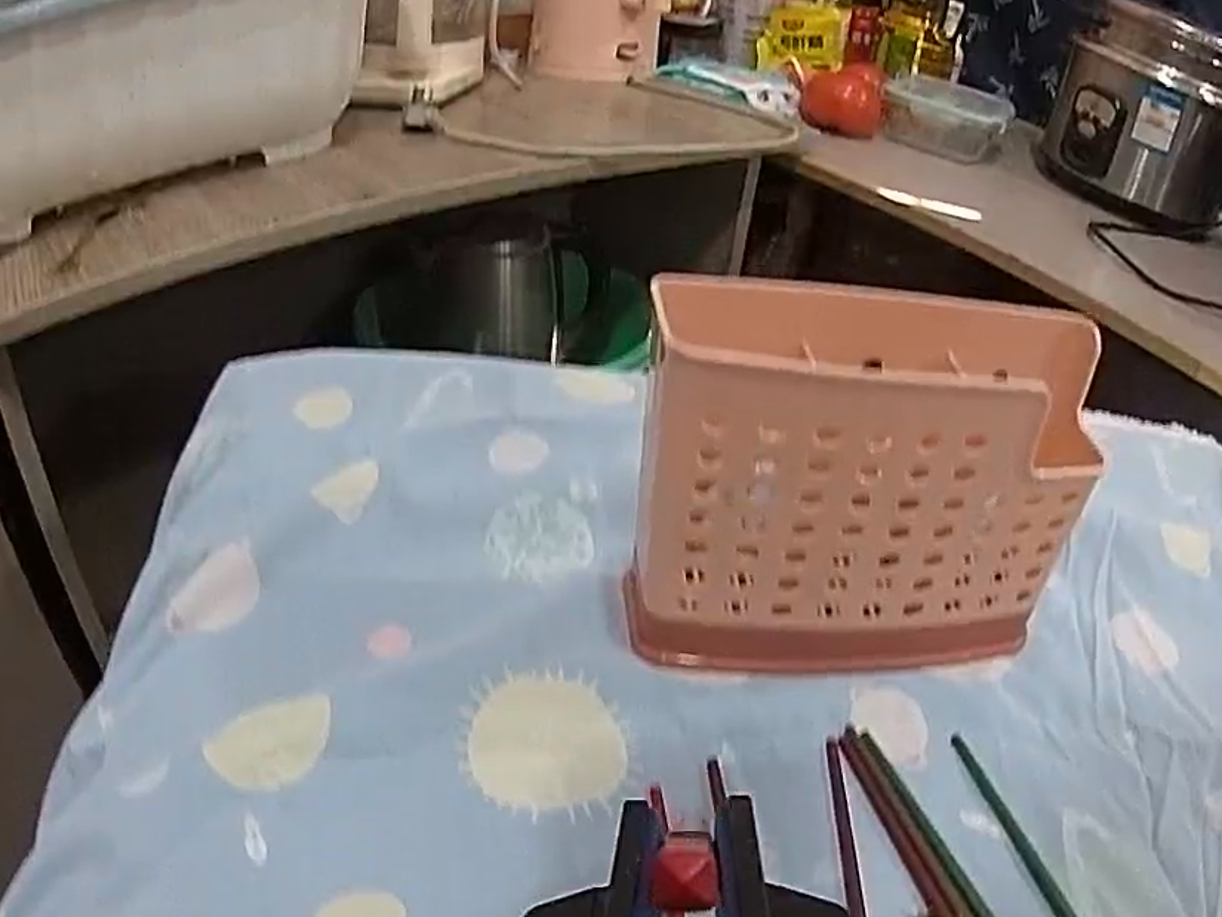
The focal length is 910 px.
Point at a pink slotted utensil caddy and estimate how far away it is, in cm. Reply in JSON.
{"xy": [870, 473], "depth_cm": 32.1}
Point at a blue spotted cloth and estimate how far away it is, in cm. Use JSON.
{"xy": [375, 720], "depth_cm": 32.9}
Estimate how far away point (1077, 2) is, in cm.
105.8
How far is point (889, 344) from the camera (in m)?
0.351
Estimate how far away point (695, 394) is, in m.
0.295
